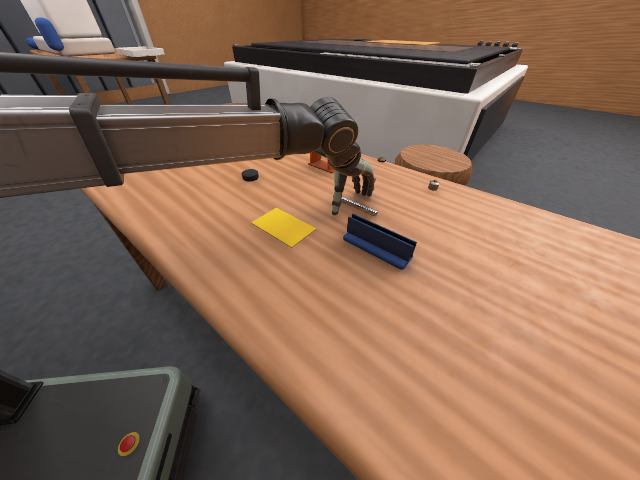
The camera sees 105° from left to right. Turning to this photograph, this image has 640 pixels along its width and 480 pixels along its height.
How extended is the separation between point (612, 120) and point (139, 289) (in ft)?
20.303

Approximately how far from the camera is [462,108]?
5.529 feet

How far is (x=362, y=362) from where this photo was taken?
0.335 meters

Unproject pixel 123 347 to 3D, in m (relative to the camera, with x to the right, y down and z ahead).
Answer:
(-0.859, 0.470, 1.067)

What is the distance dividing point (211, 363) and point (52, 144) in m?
1.017

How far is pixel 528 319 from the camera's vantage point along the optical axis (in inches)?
15.19

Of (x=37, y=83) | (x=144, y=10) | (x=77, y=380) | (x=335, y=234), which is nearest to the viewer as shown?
(x=335, y=234)

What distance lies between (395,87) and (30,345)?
2613 millimetres

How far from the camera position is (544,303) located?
408mm

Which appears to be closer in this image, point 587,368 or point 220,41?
point 587,368

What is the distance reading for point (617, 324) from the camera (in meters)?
0.381

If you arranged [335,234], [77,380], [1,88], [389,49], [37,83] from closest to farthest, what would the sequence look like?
[335,234], [77,380], [389,49], [1,88], [37,83]

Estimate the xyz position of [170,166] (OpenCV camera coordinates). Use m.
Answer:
(-0.182, -0.089, 0.297)

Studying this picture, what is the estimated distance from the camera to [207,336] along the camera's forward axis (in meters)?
1.108

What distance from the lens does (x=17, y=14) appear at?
3.134 m

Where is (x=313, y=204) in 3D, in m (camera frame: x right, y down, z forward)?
(-0.017, -0.091, 0.624)

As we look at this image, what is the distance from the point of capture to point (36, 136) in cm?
22.1

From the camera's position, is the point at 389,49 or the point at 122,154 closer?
the point at 122,154

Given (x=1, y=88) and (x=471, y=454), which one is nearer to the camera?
(x=471, y=454)

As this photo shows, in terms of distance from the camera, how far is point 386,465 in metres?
0.257

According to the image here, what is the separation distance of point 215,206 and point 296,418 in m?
0.796

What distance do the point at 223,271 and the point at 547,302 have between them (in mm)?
565

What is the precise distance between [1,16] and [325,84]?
14.238 feet
